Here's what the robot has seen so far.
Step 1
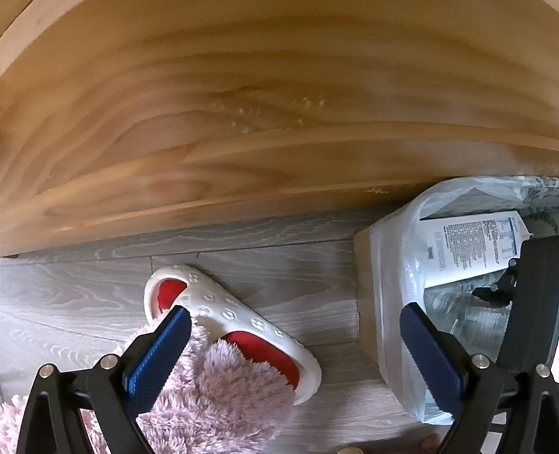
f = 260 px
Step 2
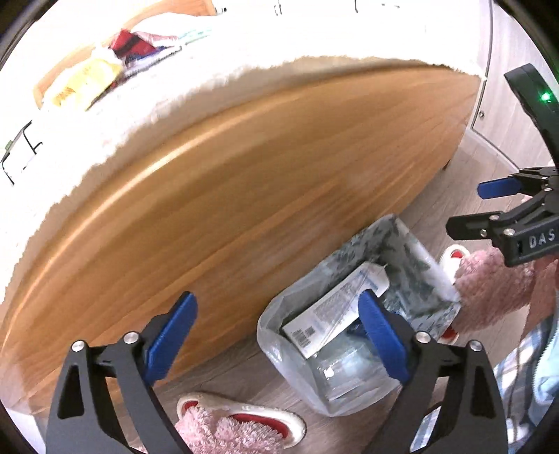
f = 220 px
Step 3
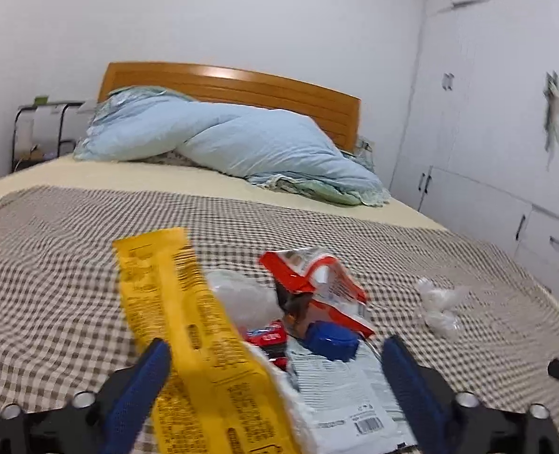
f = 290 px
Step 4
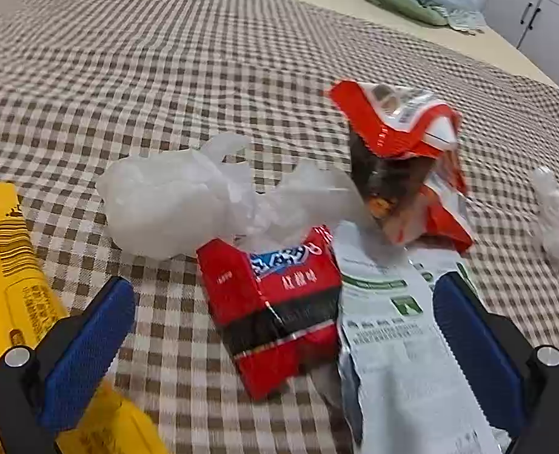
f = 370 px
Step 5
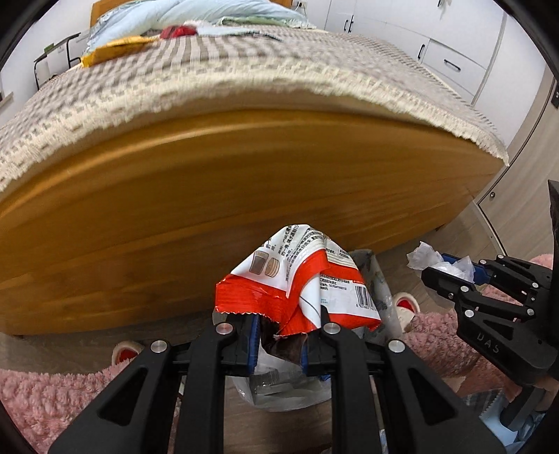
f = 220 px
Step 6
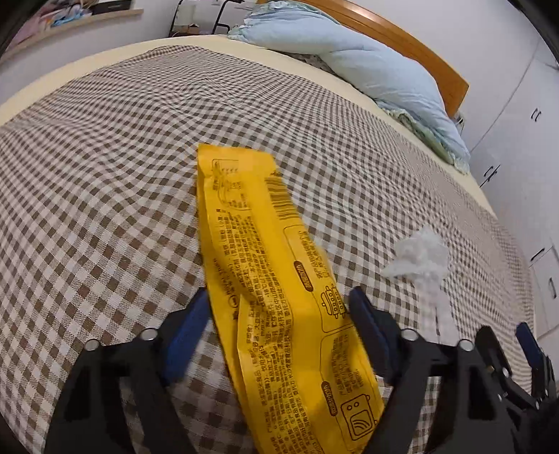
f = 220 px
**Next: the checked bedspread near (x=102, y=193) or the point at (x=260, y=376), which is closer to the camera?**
the point at (x=260, y=376)

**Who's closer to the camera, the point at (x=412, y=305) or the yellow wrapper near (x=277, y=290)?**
the yellow wrapper near (x=277, y=290)

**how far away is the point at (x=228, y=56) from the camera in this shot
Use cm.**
47.3 centimetres

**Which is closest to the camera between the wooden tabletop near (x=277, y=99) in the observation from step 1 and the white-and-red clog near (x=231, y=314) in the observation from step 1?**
the wooden tabletop

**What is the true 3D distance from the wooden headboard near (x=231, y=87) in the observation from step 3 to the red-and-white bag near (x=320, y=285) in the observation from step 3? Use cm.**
178.5 centimetres

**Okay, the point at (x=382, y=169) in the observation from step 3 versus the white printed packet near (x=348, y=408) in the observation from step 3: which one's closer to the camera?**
the white printed packet near (x=348, y=408) in the observation from step 3

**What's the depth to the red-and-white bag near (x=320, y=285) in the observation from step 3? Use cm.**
24.4 centimetres

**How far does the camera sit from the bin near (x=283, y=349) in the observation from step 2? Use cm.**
25.3 centimetres

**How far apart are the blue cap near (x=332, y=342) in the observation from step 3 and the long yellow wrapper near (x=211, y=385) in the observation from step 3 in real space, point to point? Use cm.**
12.6 centimetres

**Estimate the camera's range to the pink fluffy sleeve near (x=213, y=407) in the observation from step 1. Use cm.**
17.1 centimetres

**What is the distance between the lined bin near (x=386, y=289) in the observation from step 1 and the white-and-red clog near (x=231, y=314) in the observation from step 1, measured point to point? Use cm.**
20.0 centimetres

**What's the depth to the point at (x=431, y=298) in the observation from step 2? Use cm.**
28.4 centimetres

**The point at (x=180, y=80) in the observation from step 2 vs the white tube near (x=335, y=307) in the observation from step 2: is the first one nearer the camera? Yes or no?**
yes

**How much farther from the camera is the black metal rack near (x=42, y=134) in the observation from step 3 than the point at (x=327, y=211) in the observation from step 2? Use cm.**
118.1 centimetres

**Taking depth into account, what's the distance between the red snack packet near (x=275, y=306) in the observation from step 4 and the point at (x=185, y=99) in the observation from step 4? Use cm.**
20.0 centimetres

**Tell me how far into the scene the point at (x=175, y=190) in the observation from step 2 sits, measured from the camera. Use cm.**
9.8 centimetres

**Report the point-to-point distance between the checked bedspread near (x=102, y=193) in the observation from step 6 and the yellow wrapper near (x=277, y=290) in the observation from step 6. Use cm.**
12.7 centimetres

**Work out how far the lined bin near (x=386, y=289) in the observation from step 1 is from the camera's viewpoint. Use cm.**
18.7 centimetres

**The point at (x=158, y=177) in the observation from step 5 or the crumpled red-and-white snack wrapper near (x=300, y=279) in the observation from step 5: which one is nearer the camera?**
the crumpled red-and-white snack wrapper near (x=300, y=279) in the observation from step 5

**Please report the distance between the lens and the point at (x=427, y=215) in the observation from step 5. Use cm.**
39.1 centimetres

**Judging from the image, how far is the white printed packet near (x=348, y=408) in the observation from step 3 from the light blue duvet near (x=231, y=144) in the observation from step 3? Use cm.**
108.7 centimetres

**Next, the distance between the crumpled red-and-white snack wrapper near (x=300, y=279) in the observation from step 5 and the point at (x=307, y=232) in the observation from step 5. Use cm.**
2.9 centimetres

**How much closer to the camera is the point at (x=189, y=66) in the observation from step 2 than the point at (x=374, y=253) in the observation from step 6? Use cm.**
8.8 centimetres

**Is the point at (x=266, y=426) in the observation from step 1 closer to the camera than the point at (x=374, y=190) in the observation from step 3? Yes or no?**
yes

